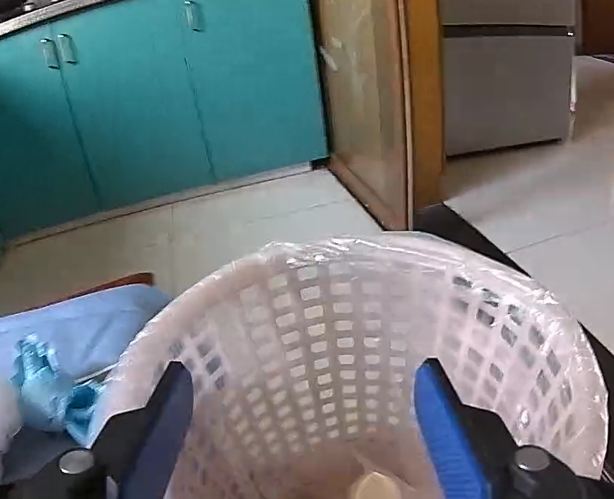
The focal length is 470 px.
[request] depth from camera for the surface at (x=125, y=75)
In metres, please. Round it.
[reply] 1.32 metres
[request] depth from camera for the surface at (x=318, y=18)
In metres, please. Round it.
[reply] 1.41 metres
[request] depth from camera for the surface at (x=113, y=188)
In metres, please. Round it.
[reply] 1.49 metres
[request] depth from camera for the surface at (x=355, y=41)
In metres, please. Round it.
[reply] 1.17 metres
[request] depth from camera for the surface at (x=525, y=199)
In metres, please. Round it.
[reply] 1.35 metres
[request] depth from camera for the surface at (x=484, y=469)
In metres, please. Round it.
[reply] 0.07 metres
